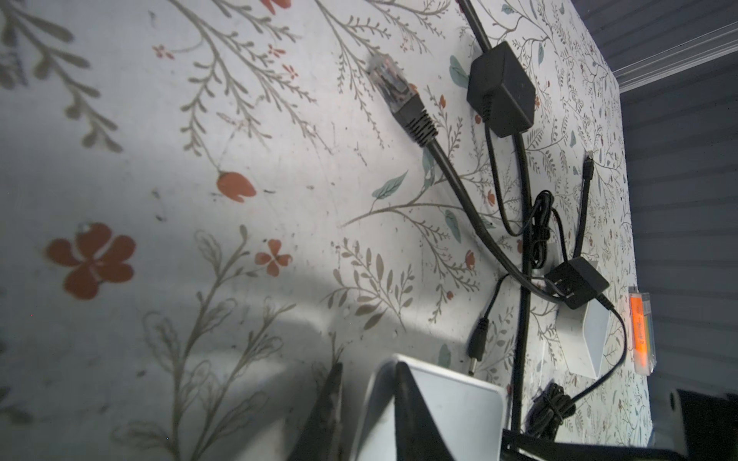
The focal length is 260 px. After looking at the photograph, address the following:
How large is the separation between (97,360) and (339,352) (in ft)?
0.240

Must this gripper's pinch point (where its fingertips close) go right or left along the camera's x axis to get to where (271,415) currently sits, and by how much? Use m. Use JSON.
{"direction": "left", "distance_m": 0.033}

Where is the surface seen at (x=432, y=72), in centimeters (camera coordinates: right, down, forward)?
(3.9, -9.2, 16.2)

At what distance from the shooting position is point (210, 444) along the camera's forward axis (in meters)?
0.079

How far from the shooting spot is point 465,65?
7.35 inches

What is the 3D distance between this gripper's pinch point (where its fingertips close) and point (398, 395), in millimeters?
16

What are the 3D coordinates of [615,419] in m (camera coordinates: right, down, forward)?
(0.361, 0.259, 0.378)

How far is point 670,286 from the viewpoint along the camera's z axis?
550mm

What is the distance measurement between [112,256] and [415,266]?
11.8 cm

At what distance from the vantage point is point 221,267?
0.084 metres

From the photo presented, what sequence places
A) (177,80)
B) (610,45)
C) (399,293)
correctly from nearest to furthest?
(177,80) < (399,293) < (610,45)

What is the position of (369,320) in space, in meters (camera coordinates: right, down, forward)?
(0.000, 0.039, 0.119)

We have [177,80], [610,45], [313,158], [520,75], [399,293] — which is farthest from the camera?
[610,45]

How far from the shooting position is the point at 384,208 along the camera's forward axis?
12.9 cm

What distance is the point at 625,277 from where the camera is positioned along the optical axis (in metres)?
0.487

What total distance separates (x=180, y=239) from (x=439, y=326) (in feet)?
0.429

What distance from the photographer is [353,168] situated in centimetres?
11.9

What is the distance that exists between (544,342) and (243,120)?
0.287 meters

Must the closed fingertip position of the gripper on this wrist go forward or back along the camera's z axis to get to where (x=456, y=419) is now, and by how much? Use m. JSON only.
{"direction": "forward", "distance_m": 0.026}

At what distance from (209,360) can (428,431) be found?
6.7cm

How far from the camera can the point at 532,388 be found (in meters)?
0.219

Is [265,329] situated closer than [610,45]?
Yes

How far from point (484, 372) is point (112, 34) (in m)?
0.229

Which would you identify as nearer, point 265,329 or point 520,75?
point 265,329

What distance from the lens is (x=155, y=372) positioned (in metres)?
0.072

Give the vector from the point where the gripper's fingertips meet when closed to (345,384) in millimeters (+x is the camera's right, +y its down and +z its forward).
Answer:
(-9, 10, 15)

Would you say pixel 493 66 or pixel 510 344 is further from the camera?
pixel 510 344
